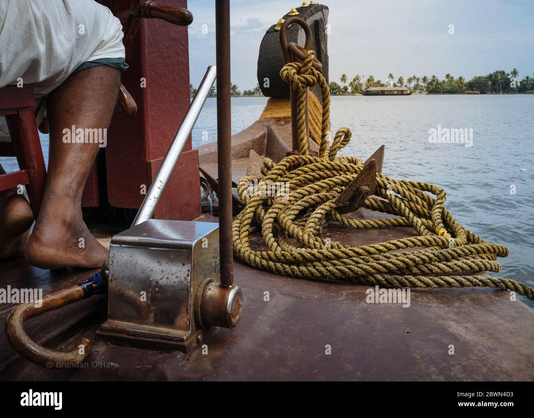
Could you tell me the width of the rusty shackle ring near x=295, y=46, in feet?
0.3

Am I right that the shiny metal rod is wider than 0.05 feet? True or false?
True

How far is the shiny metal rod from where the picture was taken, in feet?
5.1

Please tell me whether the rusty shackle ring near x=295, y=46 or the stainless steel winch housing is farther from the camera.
rusty shackle ring

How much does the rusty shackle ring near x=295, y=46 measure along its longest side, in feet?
0.6

